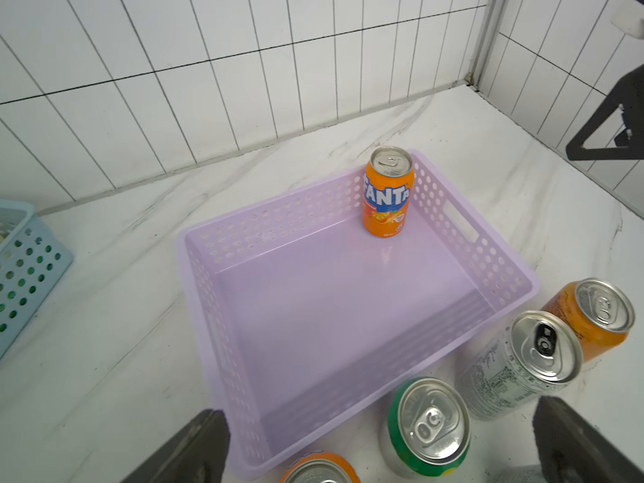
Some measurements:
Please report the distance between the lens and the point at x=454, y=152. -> approx. 53.8 cm
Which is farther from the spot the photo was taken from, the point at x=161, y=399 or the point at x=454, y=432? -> the point at x=161, y=399
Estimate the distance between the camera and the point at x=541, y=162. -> approx. 51.4 cm
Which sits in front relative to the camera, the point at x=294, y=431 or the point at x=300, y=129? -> the point at x=294, y=431
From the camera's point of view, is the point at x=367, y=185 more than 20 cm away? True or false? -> true
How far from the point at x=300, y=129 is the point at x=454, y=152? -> approx. 30.6 cm
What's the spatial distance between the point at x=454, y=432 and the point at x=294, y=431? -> approx. 16.8 cm
